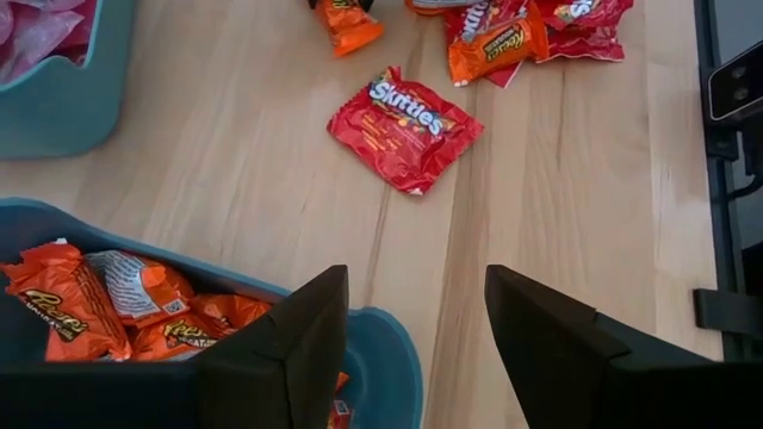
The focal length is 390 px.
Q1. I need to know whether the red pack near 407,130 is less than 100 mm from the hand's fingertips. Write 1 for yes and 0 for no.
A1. 0

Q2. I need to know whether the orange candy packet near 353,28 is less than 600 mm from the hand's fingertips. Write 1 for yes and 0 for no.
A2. 1

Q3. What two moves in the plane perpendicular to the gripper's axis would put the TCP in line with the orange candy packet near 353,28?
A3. 34 mm left / 90 mm up

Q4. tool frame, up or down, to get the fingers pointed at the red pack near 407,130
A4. up

